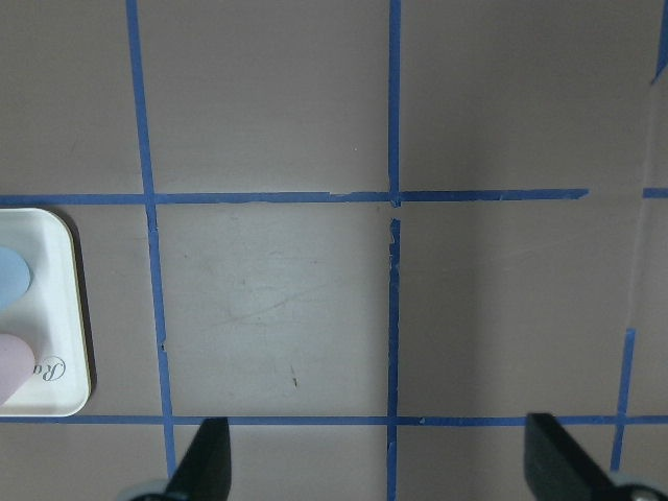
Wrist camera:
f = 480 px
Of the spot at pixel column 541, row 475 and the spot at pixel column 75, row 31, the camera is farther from the spot at pixel column 75, row 31.
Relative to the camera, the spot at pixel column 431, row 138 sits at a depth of 45.7 centimetres.
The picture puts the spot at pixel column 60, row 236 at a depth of 48.2 centimetres.
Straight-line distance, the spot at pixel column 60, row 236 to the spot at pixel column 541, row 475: 48.7 centimetres.
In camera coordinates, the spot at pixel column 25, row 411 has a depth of 52.0 centimetres.
